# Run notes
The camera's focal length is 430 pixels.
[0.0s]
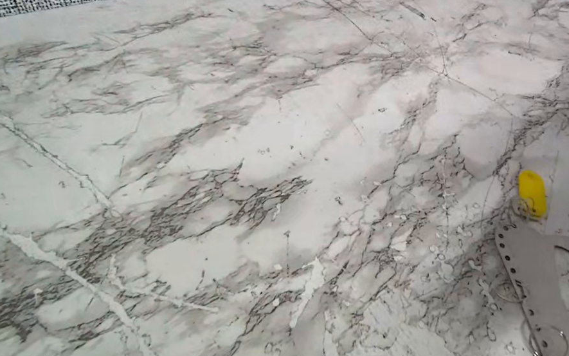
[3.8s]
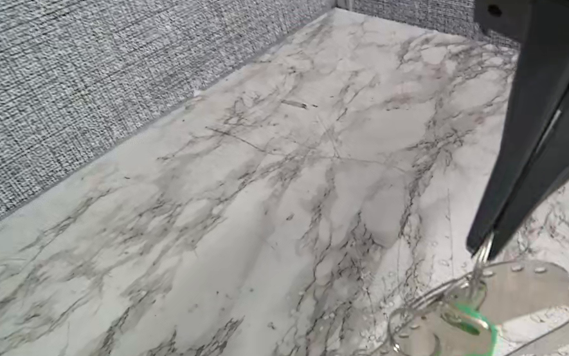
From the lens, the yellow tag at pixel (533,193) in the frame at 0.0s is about 33 cm away.
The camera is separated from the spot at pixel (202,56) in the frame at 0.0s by 45 cm.
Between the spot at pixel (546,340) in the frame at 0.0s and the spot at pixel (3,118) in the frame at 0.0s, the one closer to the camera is the spot at pixel (546,340) in the frame at 0.0s.
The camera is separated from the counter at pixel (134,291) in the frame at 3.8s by 45 cm.
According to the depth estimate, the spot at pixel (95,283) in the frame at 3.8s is 46 cm from the camera.
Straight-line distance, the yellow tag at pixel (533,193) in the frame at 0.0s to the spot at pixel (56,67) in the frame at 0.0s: 43 cm.
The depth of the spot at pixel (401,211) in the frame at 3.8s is 44 cm.
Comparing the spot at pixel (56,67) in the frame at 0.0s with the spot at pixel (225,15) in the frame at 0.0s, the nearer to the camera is the spot at pixel (56,67) in the frame at 0.0s.
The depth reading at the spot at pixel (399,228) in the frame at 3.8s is 43 cm.
